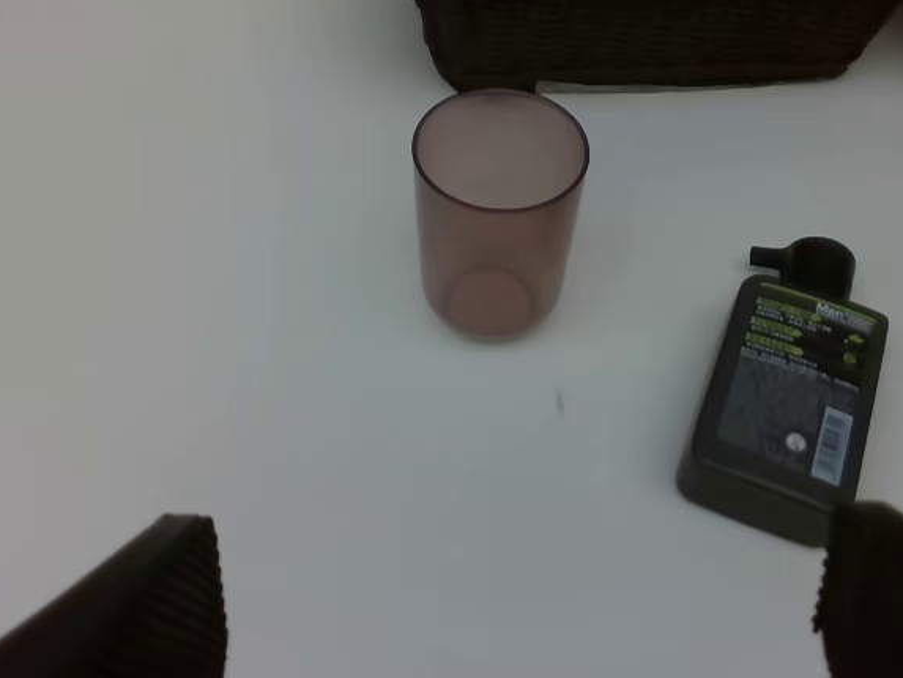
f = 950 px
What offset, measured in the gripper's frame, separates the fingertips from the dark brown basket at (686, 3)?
Right 0.092 m, then up 0.027 m, then forward 0.393 m.
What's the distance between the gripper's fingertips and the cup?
0.305 m.
